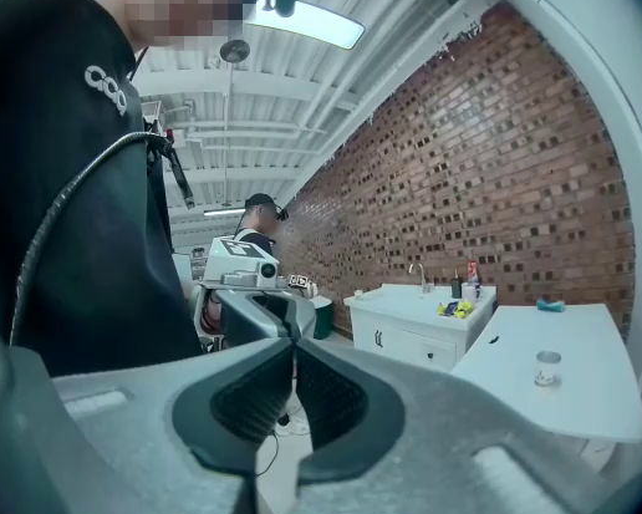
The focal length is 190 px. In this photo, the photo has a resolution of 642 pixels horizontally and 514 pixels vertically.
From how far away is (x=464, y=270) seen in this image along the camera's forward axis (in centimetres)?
118.9

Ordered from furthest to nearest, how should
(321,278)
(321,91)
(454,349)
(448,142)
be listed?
(321,278) → (321,91) → (448,142) → (454,349)

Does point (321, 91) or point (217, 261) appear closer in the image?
point (217, 261)

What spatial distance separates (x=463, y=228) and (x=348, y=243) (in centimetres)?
136.7

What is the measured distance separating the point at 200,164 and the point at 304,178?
1.84 meters

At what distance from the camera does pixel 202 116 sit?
59.77 inches

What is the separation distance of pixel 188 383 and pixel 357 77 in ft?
8.24

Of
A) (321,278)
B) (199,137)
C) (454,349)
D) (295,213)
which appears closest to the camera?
(454,349)

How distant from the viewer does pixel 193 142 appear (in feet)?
6.42

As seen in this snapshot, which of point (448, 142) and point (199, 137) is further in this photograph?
point (199, 137)

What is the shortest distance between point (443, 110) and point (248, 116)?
203.4cm

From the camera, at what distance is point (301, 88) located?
1.47 meters

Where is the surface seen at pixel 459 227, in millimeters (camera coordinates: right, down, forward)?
(989, -193, 1180)

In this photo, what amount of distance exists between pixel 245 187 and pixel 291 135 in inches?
83.69

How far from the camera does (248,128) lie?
1918 mm

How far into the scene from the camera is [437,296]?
1.29m

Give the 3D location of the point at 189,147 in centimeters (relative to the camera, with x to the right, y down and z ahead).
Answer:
(-186.1, -156.6, 201.5)

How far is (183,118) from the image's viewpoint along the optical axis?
1.41m

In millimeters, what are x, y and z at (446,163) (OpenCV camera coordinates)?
(930, -654, 1154)

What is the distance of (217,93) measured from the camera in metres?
1.31

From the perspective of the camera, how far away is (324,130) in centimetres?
217.7

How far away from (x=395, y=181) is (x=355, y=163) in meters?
0.63

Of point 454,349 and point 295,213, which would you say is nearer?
point 454,349
